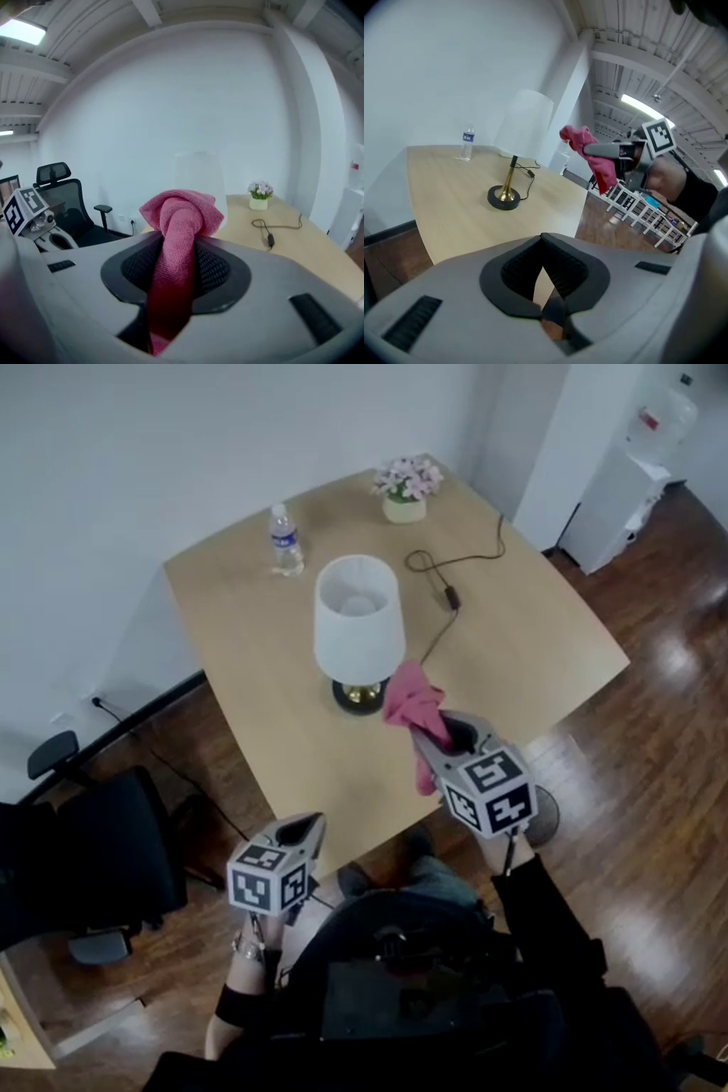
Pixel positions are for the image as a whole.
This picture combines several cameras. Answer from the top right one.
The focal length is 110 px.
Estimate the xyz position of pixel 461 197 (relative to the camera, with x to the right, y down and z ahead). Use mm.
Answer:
(-301, 57, 320)

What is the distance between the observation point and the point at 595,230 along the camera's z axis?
1.840 meters

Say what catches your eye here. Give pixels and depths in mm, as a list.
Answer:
- cloth (601, 169): 207 mm
- lamp (522, 125): 250 mm

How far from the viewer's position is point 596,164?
21.5 centimetres

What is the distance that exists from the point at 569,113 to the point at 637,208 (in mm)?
3615

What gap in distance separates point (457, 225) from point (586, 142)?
39.5 centimetres

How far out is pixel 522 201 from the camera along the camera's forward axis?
1.483 feet

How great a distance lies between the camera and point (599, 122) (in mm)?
4641

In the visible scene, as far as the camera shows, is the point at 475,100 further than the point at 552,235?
Yes

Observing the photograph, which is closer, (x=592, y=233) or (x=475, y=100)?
(x=475, y=100)

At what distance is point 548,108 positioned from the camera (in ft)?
0.859

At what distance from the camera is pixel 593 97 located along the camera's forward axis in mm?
2732

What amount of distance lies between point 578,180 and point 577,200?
157.25 inches

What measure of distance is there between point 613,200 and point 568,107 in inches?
101.07

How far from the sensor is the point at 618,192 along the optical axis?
320.8cm

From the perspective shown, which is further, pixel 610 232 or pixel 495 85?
pixel 610 232

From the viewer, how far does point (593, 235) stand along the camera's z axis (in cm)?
170.3

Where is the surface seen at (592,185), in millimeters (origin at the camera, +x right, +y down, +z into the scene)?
(1782, 128, 4012)
